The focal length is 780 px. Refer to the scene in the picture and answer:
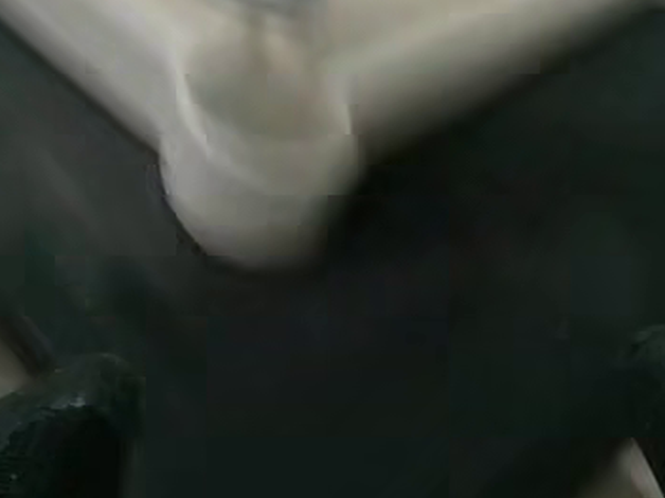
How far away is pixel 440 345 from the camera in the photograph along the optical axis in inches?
10.66

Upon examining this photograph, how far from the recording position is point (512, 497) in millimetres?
241

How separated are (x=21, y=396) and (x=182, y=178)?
19.0 centimetres

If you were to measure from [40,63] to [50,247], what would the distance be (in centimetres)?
9.3

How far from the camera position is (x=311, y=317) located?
26.3 centimetres

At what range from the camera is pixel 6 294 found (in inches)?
9.91

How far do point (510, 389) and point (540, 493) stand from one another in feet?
0.13

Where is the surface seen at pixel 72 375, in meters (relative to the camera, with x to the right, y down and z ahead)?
(-0.030, 0.015, 0.088)

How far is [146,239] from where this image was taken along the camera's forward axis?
268mm

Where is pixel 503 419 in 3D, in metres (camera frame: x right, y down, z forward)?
(0.058, 0.058, 0.259)

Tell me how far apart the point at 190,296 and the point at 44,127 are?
9.6cm

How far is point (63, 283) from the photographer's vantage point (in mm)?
255

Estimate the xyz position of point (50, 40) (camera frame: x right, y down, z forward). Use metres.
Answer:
(-0.117, -0.086, 0.319)

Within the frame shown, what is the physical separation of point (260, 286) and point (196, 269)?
0.075 feet

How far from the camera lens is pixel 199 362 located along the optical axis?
24.4 centimetres

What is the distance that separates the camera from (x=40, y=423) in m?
0.08

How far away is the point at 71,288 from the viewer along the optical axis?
254 mm
